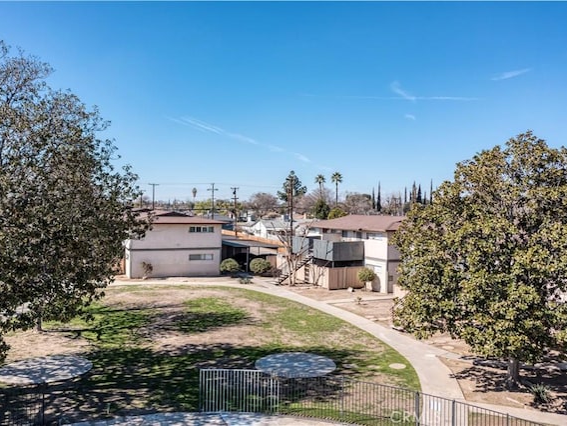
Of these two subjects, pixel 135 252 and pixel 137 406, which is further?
pixel 135 252

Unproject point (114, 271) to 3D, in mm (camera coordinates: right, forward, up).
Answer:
(-5592, 14960, -1932)

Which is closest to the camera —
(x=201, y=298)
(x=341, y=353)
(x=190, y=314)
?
(x=341, y=353)

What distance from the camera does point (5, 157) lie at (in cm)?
1201

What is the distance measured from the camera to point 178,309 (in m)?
26.0

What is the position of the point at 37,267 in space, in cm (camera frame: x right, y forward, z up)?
(-574, 1058, -127)

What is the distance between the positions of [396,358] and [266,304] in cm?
1117

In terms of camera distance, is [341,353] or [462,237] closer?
[462,237]

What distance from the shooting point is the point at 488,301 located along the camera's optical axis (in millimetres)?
12952

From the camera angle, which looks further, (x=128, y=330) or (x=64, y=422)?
(x=128, y=330)

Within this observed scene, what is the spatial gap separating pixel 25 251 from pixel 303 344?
41.1 feet

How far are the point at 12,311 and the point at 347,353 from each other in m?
12.6

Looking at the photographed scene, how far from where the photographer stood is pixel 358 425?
12267mm

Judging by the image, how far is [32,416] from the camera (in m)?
12.3

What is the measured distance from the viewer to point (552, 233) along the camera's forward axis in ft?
41.4

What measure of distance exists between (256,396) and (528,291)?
8531mm

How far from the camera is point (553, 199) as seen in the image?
524 inches

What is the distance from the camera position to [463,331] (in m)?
13.5

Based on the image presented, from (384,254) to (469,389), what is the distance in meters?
17.7

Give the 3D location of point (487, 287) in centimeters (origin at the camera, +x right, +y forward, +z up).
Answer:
(584, 1287, -213)

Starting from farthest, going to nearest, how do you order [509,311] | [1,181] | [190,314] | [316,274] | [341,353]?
[316,274] > [190,314] > [341,353] > [509,311] > [1,181]

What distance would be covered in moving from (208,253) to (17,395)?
25.3 metres

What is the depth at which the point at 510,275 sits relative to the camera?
12793 millimetres
